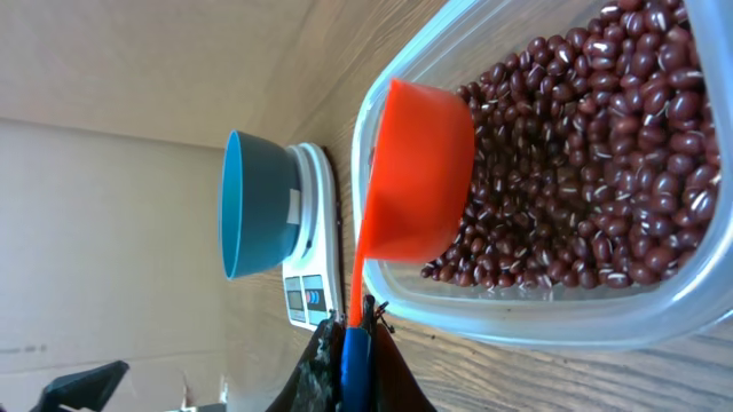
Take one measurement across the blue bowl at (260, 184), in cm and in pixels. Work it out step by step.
Actual size ≈ 13.9 cm
Edge pixels: (259, 139), (259, 271)
Size in pixels = 271 - 139 = 132 px
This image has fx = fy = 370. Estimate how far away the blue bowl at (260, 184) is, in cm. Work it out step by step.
Depth = focal length × actual size / size in pixels = 370 × 13.9 / 132 = 39.0 cm
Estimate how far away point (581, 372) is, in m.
0.161
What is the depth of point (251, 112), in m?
0.888
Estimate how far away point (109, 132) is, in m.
0.976
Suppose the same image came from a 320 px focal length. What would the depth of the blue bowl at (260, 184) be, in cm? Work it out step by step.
Depth = focal length × actual size / size in pixels = 320 × 13.9 / 132 = 33.7 cm
